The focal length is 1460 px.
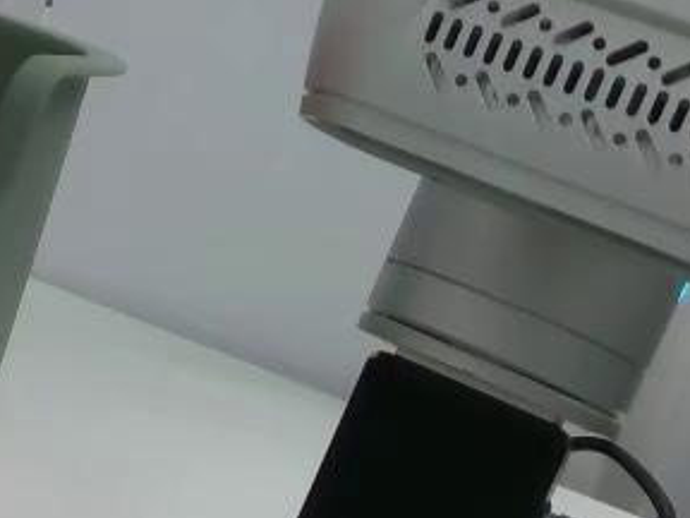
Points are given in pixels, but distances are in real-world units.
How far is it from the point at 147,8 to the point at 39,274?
18.3cm

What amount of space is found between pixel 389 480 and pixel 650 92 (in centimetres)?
7.0

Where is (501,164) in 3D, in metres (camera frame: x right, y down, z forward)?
(0.022, -0.013, 0.206)

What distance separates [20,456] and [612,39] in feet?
1.505

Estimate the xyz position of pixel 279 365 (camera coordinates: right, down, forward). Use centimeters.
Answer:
(-4.0, 6.6, 89.9)

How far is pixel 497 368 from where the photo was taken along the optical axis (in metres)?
0.221

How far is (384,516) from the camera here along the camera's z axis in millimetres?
226

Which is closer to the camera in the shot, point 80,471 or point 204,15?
point 80,471

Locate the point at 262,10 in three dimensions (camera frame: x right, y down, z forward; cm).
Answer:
(-4.9, -14.7, 86.6)

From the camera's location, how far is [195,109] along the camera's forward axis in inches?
34.74

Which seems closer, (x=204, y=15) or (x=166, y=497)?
(x=166, y=497)

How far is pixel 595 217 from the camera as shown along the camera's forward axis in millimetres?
203

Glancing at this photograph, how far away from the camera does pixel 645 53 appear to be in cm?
20.0

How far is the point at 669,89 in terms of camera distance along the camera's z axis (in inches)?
7.85

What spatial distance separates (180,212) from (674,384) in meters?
0.311

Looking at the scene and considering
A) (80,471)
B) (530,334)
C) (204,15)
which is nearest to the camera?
(530,334)

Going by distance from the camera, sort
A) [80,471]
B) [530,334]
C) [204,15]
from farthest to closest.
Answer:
[204,15] > [80,471] > [530,334]

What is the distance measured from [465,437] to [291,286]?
67.0cm

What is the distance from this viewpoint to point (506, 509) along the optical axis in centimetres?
22.3

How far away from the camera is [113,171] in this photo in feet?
2.942

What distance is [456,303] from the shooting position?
0.730 ft

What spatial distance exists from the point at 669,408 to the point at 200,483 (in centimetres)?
35.4
